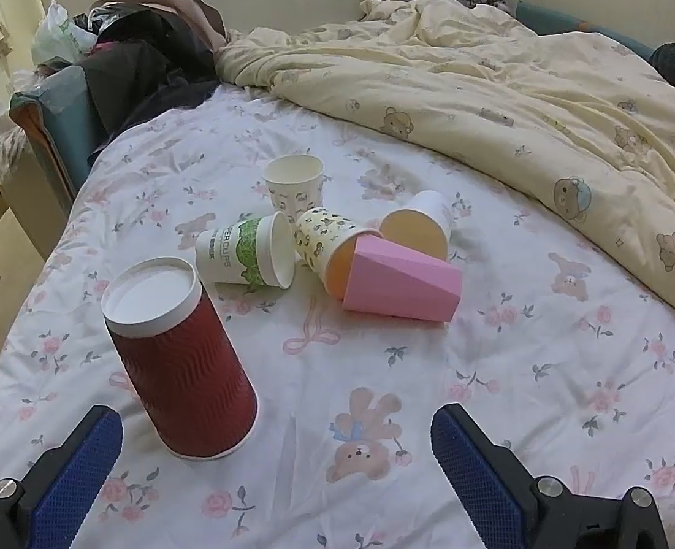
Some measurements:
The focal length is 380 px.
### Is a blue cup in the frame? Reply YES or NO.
NO

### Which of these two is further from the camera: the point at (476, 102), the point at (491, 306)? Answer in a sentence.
Between the point at (476, 102) and the point at (491, 306), the one lying at greater depth is the point at (476, 102).

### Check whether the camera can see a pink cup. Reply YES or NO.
YES

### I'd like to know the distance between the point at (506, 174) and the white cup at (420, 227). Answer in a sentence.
A straight line from the point at (506, 174) to the white cup at (420, 227) would be 20.3 cm long.

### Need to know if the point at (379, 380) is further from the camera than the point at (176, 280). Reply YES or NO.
YES

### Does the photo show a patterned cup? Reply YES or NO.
YES

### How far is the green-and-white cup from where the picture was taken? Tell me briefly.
The camera depth at the green-and-white cup is 32.9 cm.

